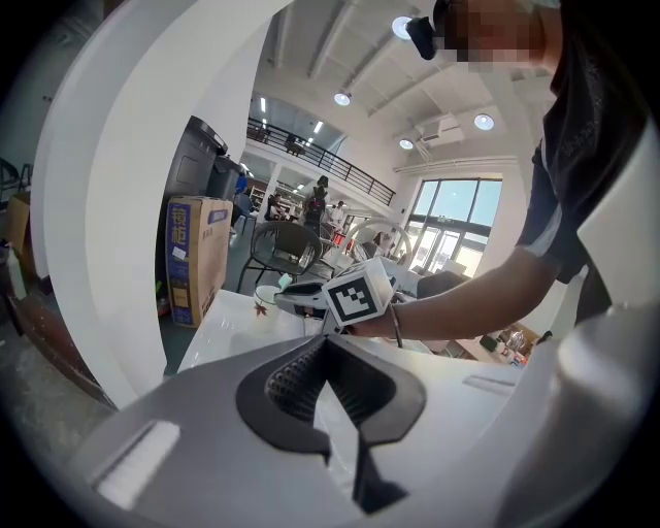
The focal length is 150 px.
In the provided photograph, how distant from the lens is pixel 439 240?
16.248 feet

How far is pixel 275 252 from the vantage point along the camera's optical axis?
1343 millimetres

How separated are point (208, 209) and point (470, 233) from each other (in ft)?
20.389

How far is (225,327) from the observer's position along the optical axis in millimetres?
276

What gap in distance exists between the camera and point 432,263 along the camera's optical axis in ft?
16.428

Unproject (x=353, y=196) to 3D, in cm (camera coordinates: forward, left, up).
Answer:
(643.0, -109.7, 284.6)

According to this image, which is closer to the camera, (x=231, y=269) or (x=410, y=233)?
(x=231, y=269)

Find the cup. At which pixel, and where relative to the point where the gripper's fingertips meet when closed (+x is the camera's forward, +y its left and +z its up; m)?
(265,307), offset (0.194, 0.138, -0.043)

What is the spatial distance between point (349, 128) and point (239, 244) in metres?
6.000

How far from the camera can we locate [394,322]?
0.716 ft

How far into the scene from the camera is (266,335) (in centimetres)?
31.1

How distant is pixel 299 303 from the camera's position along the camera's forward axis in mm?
244

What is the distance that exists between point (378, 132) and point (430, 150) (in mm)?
2248

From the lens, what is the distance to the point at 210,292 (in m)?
0.854

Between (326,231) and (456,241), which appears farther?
(456,241)

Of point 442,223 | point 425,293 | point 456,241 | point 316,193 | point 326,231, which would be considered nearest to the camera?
point 425,293

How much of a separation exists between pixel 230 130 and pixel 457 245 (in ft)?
21.846

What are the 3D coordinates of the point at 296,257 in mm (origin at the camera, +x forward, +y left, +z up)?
(1348, 276, 40)
